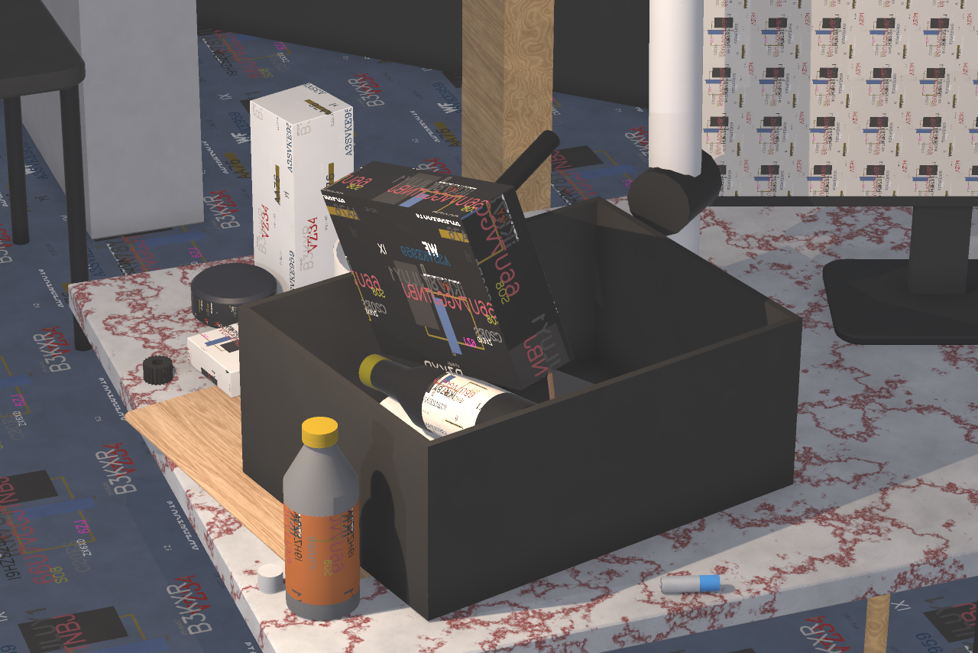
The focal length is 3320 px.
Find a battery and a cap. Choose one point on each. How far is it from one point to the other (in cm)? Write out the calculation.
Battery: pixel (689, 583), depth ≈ 284.4 cm
Cap: pixel (270, 579), depth ≈ 283.8 cm
Gap in the image plane ≈ 35.8 cm
Depth gap = 284.4 - 283.8 = 0.6 cm
Straight-line distance = √(gap in the image plane² + depth gap²) = √(35.8² + 0.6²) = 35.8 cm
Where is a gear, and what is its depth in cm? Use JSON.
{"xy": [157, 370], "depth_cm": 316.1}
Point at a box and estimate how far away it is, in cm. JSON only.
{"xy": [293, 180], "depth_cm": 323.5}
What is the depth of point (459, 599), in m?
2.82
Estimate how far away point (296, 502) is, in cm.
275.9
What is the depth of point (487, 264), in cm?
277.3
